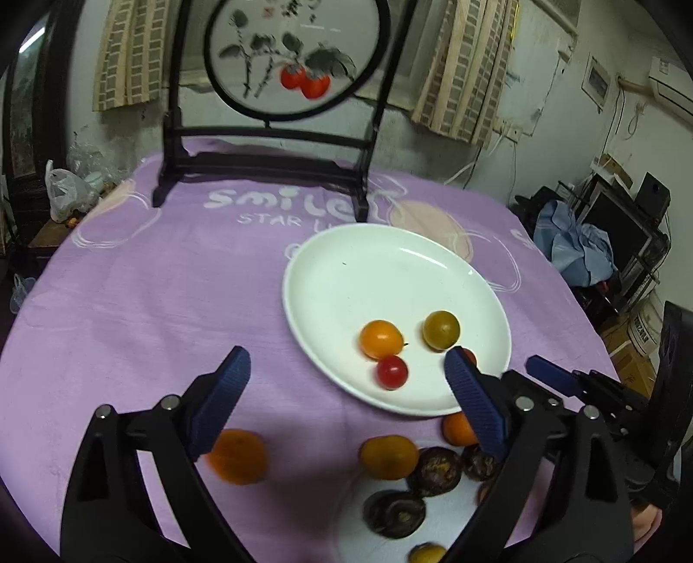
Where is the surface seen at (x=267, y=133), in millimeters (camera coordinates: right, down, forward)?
(-123, -220, 360)

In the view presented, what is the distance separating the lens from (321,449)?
16.8cm

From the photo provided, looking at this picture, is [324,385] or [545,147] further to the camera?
[545,147]

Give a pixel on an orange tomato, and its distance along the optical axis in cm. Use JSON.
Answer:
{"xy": [381, 339], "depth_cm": 21.5}

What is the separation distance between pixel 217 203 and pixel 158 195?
108 millimetres

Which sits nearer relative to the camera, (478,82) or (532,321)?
(532,321)

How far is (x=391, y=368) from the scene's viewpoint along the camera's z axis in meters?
0.198

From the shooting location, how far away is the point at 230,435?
140 mm

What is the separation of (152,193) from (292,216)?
0.245 metres

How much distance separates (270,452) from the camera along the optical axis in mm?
158

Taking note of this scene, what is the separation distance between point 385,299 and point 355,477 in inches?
7.46

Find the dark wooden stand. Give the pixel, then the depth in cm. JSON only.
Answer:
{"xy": [264, 173], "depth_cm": 40.7}

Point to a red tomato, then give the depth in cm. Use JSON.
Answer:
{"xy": [392, 373], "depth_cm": 19.7}

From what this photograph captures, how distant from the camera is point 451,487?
143 millimetres

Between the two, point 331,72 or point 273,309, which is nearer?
point 273,309

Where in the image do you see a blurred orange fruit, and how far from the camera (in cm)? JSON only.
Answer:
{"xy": [238, 461], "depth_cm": 12.5}

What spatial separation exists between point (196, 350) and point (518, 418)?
0.231m

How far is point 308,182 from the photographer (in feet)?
1.433

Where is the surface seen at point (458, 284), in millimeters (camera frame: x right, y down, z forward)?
(151, 12, 335)

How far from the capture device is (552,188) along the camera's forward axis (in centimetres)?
111.3

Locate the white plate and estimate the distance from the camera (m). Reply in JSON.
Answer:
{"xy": [347, 259], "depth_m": 0.324}

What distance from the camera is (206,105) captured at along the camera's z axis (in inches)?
29.93
